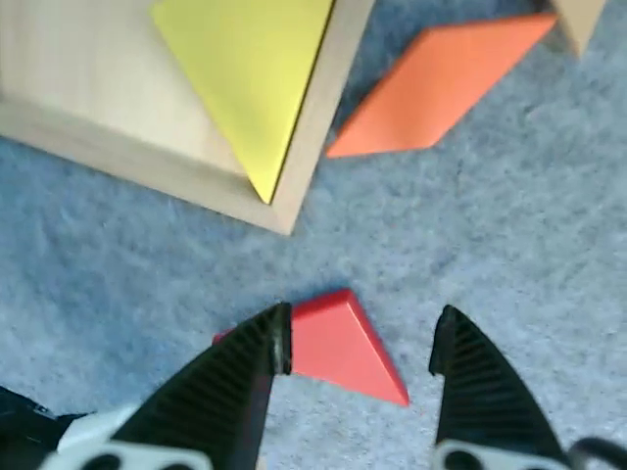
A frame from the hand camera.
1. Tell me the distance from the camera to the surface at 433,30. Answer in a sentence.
The distance from the camera to the surface at 433,30 is 12.5 cm.
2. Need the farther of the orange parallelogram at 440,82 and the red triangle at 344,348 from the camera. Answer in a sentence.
Between the orange parallelogram at 440,82 and the red triangle at 344,348, the object deeper in the scene is the red triangle.
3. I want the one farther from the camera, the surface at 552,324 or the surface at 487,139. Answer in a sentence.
For the surface at 552,324 versus the surface at 487,139, the deeper object is the surface at 552,324.
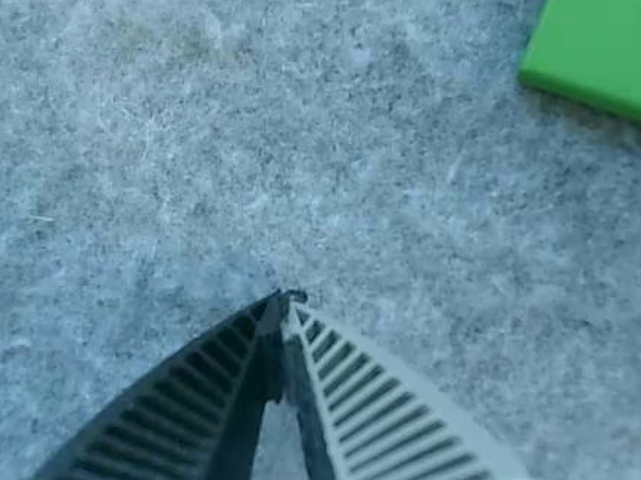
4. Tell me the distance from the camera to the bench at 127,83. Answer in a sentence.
The distance from the camera to the bench at 127,83 is 14.0 cm.
